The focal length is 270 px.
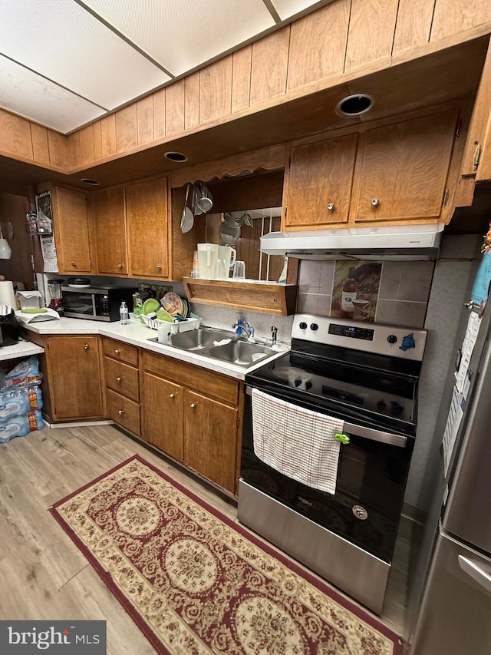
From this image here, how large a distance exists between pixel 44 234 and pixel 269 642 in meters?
3.17

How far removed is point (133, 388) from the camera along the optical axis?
2.06 m

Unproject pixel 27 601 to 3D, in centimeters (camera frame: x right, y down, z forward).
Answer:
(-92, 116, 114)

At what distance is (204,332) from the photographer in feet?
7.27

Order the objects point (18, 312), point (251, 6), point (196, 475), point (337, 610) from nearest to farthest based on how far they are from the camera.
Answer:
point (251, 6) < point (337, 610) < point (196, 475) < point (18, 312)

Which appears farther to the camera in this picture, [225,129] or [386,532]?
[225,129]

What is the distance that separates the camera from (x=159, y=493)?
171 centimetres

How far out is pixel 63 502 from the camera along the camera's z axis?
5.32 ft

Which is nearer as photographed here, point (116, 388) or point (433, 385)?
point (433, 385)

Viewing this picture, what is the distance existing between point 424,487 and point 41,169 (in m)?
3.33

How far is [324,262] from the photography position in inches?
65.9

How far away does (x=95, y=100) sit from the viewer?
164cm

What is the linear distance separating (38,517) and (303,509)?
1479 mm

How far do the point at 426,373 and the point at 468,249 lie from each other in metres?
0.66

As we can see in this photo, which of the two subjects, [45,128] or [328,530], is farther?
[45,128]

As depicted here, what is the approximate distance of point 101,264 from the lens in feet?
8.42

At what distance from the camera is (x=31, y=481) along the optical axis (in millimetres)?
1769

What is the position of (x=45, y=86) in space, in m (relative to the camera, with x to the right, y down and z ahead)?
(-1.15, -1.38, 1.55)

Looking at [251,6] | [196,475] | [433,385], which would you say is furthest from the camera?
[196,475]

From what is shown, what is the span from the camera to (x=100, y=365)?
228 centimetres

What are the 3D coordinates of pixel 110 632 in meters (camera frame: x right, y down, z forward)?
(-0.53, 1.20, 1.06)

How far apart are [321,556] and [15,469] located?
80.0 inches

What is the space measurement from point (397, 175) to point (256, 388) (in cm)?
114
